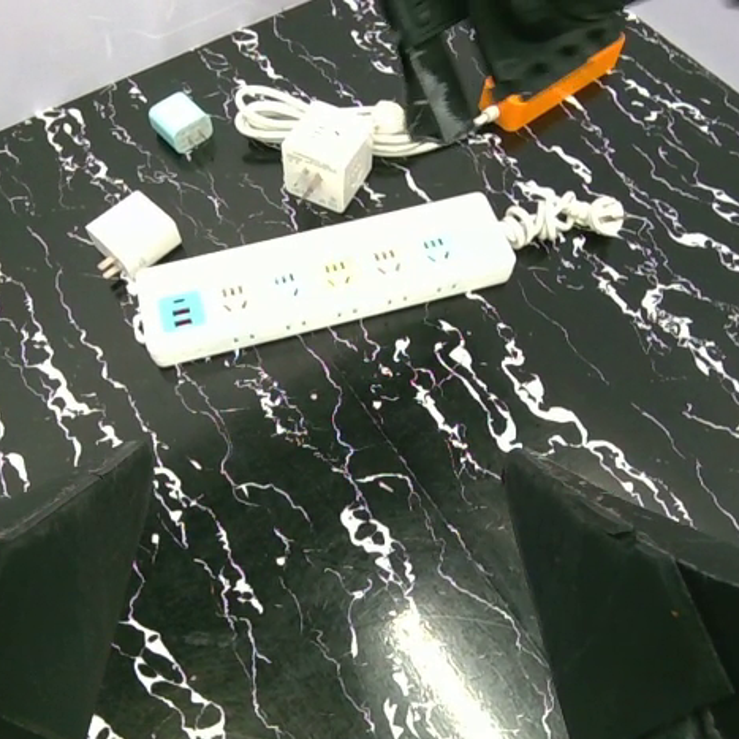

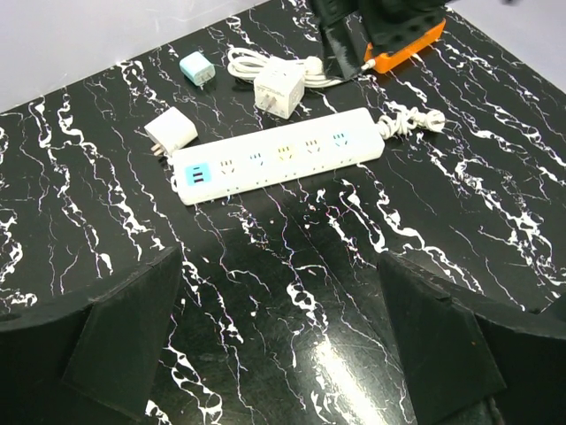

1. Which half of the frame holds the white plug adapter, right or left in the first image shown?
left
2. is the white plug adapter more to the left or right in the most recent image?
left
